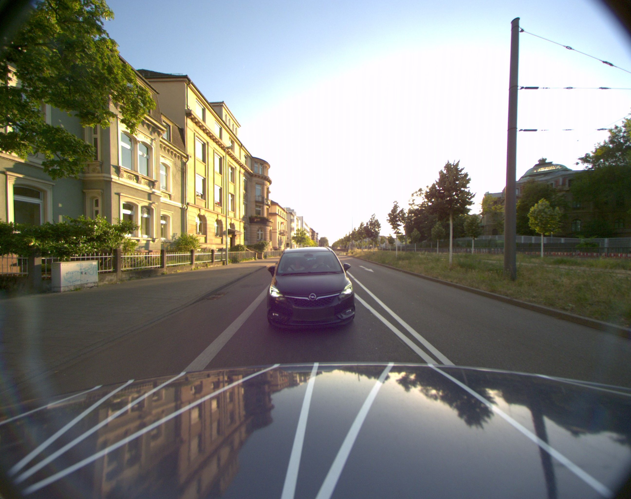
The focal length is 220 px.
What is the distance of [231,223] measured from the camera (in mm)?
28815

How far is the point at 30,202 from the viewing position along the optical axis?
373 inches

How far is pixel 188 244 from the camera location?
1831cm

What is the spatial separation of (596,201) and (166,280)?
3033 inches

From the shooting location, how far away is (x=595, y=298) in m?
5.80

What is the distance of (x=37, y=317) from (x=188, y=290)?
378 cm

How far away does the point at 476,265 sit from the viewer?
454 inches

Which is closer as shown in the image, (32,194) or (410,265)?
(32,194)

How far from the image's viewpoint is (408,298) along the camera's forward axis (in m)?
7.15

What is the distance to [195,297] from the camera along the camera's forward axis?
7764mm

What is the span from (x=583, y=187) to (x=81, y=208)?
76.1m

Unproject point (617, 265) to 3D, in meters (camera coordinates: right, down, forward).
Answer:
(18.61, 0.86, 13.71)

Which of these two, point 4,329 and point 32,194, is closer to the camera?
point 4,329

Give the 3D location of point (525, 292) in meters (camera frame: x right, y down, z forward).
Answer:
(6.18, 1.20, 6.58)

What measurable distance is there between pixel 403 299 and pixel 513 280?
4.76 meters

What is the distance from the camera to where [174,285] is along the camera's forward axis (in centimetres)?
975

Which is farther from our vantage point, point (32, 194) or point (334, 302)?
point (32, 194)

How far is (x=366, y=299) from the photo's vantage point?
723cm

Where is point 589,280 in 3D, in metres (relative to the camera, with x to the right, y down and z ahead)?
(9.38, 0.97, 7.61)

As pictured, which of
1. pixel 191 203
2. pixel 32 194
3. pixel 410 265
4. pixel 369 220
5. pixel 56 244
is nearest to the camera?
pixel 56 244

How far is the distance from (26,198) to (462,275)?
21.2m

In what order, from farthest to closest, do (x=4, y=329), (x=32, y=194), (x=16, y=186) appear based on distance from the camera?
(x=32, y=194) → (x=16, y=186) → (x=4, y=329)

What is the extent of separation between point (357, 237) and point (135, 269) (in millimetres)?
35381
